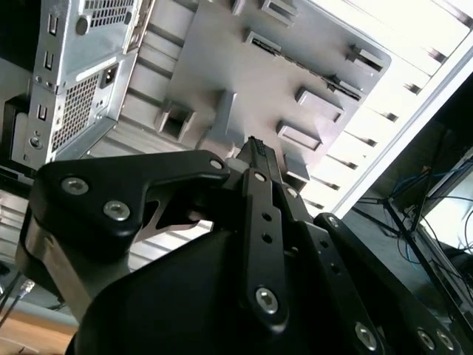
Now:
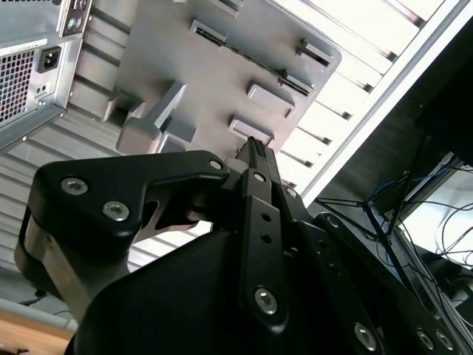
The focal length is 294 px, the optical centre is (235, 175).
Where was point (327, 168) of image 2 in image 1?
[371, 170]
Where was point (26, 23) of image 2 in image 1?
[106, 44]
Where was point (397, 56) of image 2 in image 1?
[446, 57]
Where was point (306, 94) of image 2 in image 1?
[357, 98]
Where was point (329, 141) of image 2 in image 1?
[374, 143]
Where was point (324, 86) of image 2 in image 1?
[373, 90]
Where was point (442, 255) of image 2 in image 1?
[465, 250]
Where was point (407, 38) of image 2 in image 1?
[457, 40]
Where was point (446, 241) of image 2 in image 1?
[468, 236]
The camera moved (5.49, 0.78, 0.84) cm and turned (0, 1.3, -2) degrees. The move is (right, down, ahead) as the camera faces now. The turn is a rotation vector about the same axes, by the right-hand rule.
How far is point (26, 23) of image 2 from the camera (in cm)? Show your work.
Match in image 1: (106, 44)
Lens distortion: small
Without the rotation = (106, 44) rotated by (0, -1.3, 2) degrees = (103, 38)
Shift in x = 103 - 26 = 77 px
Pixels from centre = 103 - 235 = -132 px
Depth = (focal length × move right - pixels from centre × move ahead) / shift = (294 × 5.49 - (-132) × 0.84) / 77 = (1614.06 - (-110.88)) / 77 = 1724.94 / 77 = 22.4 cm
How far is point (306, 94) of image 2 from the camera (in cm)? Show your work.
Match in image 1: (357, 98)
Lens distortion: small
Without the rotation = (357, 98) rotated by (0, -1.3, 2) degrees = (352, 103)
Shift in x = 352 - 306 = 46 px
Pixels from centre = 352 - 235 = 117 px
Depth = (focal length × move right - pixels from centre × move ahead) / shift = (294 × 5.49 - 117 × 0.84) / 46 = (1614.06 - 98.28) / 46 = 1515.78 / 46 = 33.0 cm
